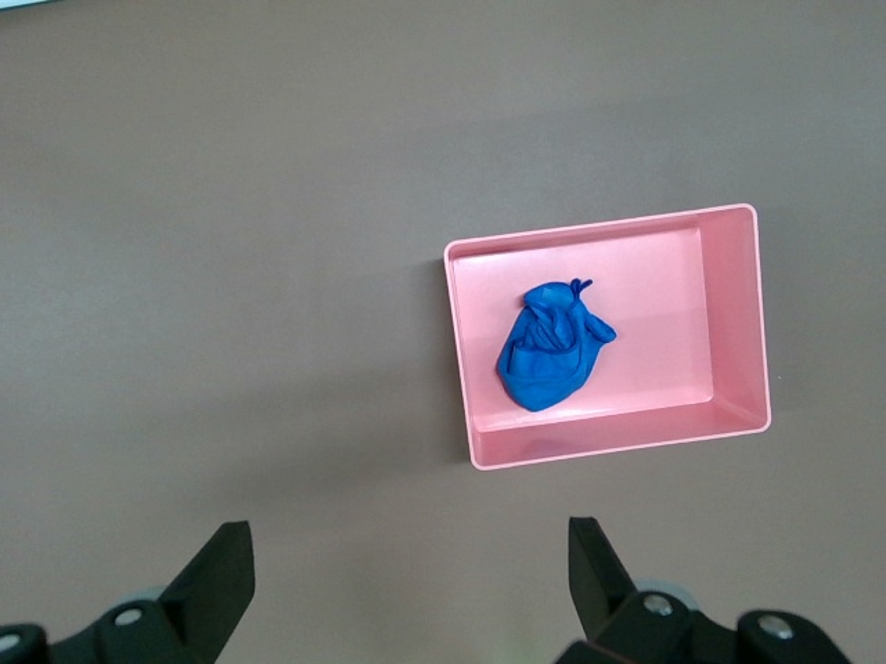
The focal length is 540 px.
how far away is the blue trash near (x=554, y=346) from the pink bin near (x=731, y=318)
19.9 centimeters
